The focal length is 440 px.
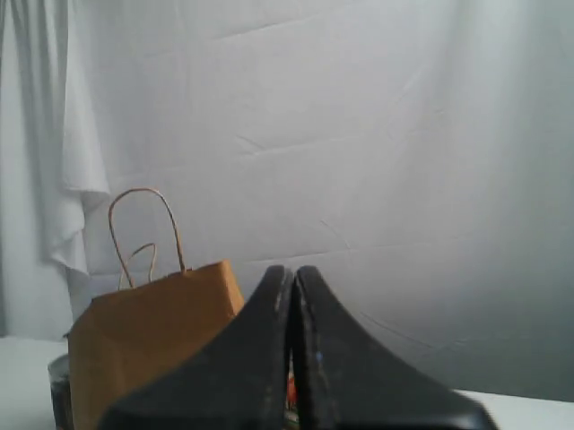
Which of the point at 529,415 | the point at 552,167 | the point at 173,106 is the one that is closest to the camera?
the point at 529,415

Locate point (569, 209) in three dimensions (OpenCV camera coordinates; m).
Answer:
(0.516, 0.022, 0.811)

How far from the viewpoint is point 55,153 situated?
1121 millimetres

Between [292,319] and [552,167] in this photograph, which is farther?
[552,167]

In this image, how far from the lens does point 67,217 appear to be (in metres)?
1.152

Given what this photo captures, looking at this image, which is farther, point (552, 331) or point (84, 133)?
point (84, 133)

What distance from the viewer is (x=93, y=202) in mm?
1161

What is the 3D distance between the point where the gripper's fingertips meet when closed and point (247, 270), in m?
0.931

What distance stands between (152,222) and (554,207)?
87.2 cm

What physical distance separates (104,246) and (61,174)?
215 millimetres

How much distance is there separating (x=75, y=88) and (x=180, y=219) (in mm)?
408

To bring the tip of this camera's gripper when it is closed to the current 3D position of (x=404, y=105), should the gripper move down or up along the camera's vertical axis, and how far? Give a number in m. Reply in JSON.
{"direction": "up", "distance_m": 0.216}

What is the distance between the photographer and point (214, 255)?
1.058m

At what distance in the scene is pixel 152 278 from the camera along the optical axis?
112.4cm

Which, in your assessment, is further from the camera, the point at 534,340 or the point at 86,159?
the point at 86,159

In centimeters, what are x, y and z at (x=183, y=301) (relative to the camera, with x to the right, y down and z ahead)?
(-9.7, 9.9, 42.1)

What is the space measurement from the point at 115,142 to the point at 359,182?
0.611 meters

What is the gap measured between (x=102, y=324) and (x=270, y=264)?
62.2 centimetres

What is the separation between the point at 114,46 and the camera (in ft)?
3.478

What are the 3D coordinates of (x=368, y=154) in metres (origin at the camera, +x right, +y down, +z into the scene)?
(0.170, -0.088, 0.915)

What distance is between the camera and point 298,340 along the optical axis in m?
0.097

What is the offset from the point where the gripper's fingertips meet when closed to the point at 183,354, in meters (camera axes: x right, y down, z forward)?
(-0.097, 0.112, 0.293)

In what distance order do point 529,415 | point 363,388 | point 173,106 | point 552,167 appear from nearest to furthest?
point 363,388, point 529,415, point 552,167, point 173,106

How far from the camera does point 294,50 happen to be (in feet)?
3.047

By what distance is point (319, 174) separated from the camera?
95.2 centimetres

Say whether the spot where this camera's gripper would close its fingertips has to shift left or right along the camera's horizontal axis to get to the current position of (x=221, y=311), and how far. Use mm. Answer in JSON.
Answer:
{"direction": "left", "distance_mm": 62}

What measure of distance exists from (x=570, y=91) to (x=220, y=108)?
2.246ft
